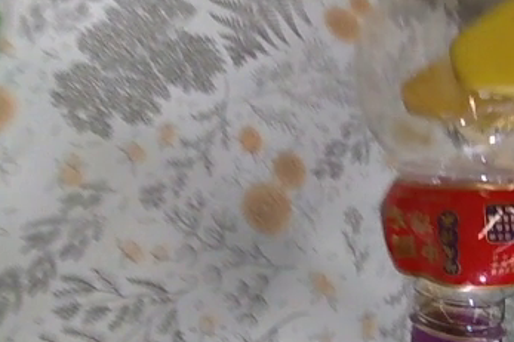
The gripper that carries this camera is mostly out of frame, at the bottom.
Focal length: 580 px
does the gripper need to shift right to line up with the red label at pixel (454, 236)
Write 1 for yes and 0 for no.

1

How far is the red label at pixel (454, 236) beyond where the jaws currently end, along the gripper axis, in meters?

Estimated 0.085 meters.

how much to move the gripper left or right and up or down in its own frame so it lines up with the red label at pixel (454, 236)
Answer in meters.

You'd move 0.065 meters to the right and 0.045 meters down.

